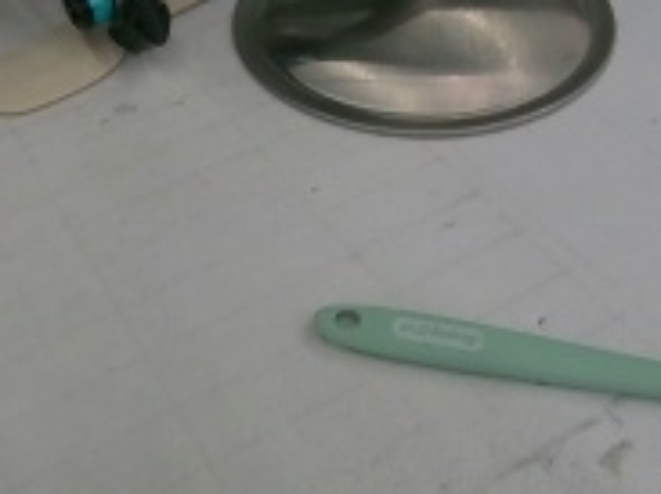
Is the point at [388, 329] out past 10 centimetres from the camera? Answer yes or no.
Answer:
Yes.
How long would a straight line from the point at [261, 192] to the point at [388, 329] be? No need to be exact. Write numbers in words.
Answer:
Seven centimetres.
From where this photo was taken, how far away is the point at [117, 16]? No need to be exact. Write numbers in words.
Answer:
Twenty-nine centimetres.
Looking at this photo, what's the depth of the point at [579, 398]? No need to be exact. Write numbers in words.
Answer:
Twenty-one centimetres.
